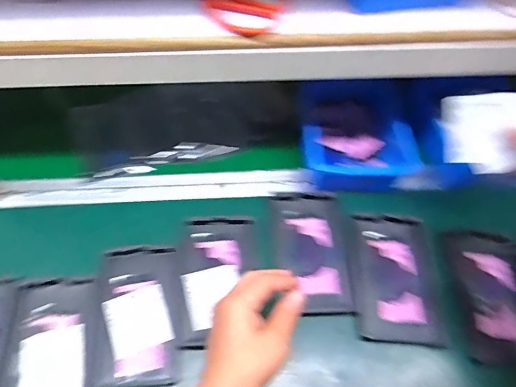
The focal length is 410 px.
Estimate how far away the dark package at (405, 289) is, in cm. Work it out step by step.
Opposite edges: (392, 216), (403, 343)
Real span: about 15.6 cm
Apparent span = sqrt((403 - 392)^2 + (343 - 216)^2) = 127 px
Distance from the camera = focal length * real span / apparent span = 410 * 15.6 / 127 = 50.4 cm
